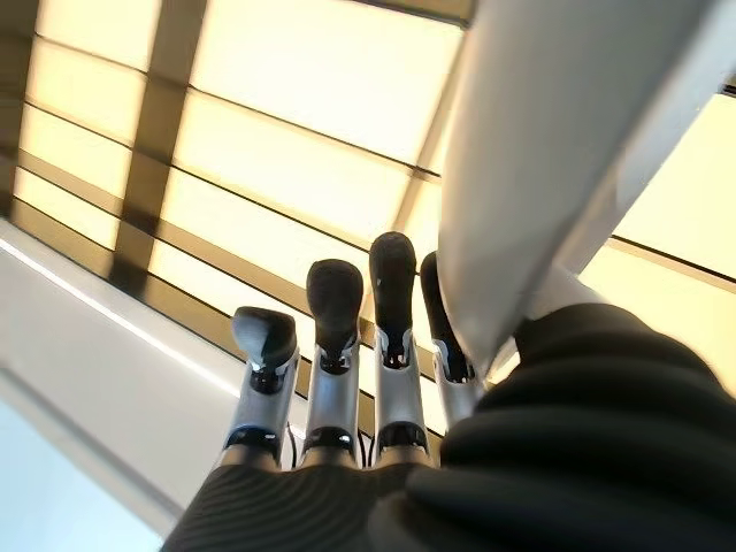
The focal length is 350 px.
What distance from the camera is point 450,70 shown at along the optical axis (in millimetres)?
513

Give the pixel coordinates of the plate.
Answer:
(565, 148)
